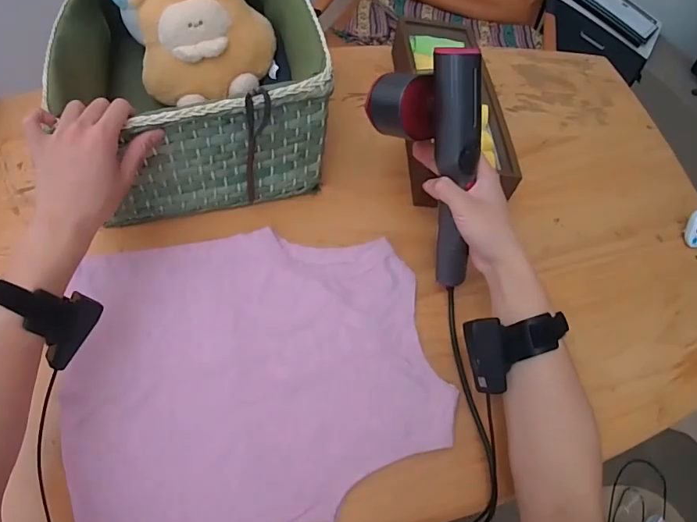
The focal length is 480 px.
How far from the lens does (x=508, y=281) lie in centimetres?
44.6

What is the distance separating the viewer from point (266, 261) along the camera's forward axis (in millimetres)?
516

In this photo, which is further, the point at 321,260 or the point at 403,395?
the point at 321,260

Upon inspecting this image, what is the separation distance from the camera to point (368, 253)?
20.93 inches

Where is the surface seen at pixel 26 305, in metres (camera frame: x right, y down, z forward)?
(-0.242, 0.037, 0.304)

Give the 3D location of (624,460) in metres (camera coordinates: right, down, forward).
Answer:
(0.904, 0.631, 1.250)

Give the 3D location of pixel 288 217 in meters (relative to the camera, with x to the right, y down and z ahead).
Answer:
(-0.070, -0.051, 0.554)

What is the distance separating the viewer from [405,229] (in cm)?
57.1

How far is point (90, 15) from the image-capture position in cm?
53.7

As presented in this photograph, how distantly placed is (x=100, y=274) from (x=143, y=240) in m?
0.064

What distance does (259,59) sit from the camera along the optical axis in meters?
0.567

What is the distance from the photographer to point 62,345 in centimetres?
35.1

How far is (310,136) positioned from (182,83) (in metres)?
0.209

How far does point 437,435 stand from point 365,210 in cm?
27.5

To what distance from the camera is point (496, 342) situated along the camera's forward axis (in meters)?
0.422

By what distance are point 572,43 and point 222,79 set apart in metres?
1.419

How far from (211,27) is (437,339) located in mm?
449

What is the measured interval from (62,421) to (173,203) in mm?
270

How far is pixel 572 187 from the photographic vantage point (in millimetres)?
656
